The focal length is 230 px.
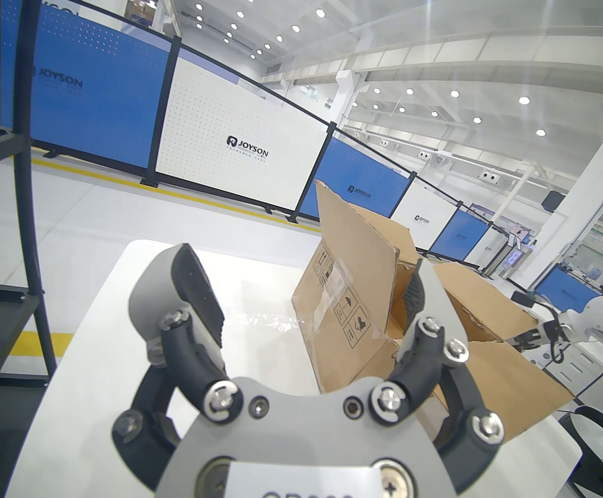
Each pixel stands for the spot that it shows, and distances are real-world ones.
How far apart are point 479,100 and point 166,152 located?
7.401 m

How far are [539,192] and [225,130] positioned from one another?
7862mm

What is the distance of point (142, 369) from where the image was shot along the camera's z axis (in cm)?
26.2

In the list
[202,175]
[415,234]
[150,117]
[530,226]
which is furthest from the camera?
[530,226]

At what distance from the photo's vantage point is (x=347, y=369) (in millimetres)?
291

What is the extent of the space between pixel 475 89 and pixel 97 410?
26.027 ft

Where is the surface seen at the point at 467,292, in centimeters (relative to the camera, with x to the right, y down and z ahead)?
(35.6, 9.7, 49.4)

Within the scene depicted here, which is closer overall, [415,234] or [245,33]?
[415,234]

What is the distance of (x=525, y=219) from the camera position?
5.694m

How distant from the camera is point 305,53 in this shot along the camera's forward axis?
719.0 centimetres

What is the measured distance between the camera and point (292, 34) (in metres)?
6.695

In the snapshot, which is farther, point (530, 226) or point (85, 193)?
point (530, 226)

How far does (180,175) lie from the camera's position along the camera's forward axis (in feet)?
6.705

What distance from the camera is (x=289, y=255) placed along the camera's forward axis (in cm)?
197.7

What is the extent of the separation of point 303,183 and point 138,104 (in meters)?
1.603

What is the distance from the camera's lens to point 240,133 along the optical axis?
203.9 cm

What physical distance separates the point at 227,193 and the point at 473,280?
7.384 feet

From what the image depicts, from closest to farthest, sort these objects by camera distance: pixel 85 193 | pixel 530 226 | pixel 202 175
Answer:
pixel 85 193 → pixel 202 175 → pixel 530 226

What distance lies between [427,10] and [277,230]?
6210 mm

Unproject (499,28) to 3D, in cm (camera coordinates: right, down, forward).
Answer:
(388.2, -449.5, 390.7)

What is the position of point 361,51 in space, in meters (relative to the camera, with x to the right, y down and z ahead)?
(1.548, -5.761, 6.267)

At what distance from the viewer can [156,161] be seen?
6.234ft
